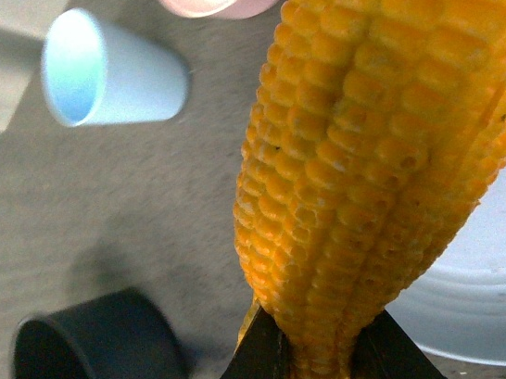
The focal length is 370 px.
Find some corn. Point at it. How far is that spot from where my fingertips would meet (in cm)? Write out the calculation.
Where the fingertips would meet: pixel (314, 287), depth ≈ 10.0 cm
Corn: pixel (406, 86), depth ≈ 5.6 cm
Ahead = object depth − fingertip depth = 5.6 − 10.0 = -4.4 cm
Right of the fingertips ≈ 1.0 cm
Down from the fingertips ≈ -4.0 cm
Straight-line distance = √(ahead² + right² + down²) = √((-4.4)² + 1.0² + (-4.0)²) = 6.0 cm
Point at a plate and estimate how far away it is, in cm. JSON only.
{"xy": [499, 301], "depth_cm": 18.6}
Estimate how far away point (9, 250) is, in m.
0.526
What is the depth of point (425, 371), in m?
0.066
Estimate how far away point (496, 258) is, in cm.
18.5
